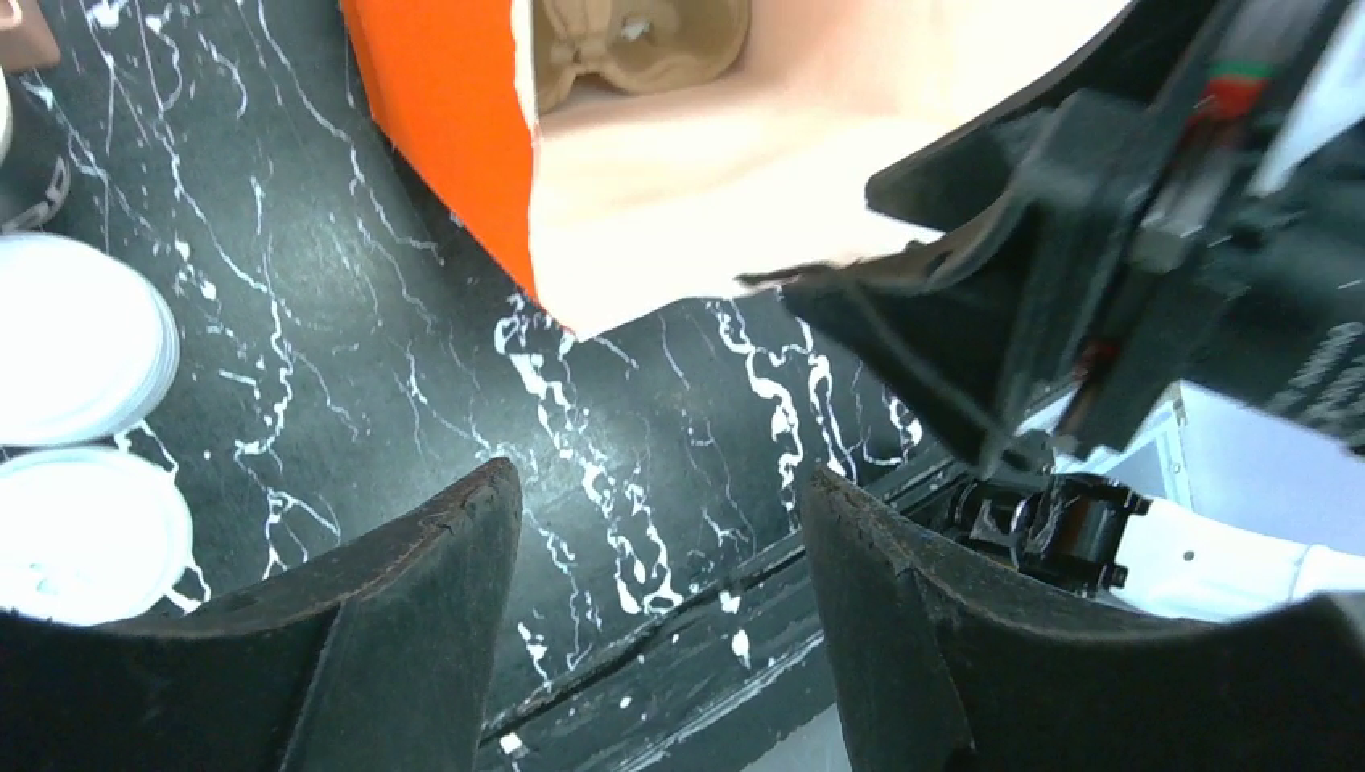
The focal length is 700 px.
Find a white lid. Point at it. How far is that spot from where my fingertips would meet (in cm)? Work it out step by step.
Where the fingertips would meet: pixel (658, 475), depth ≈ 14.9 cm
White lid: pixel (82, 336), depth ≈ 28.9 cm
Ahead = object depth − fingertip depth = 28.9 − 14.9 = 14.0 cm
Right of the fingertips ≈ -24.4 cm
Down from the fingertips ≈ -4.1 cm
Straight-line distance = √(ahead² + right² + down²) = √(14.0² + (-24.4)² + (-4.1)²) = 28.4 cm
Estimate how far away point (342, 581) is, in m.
0.08
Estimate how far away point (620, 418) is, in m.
0.44
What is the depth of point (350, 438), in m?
0.37
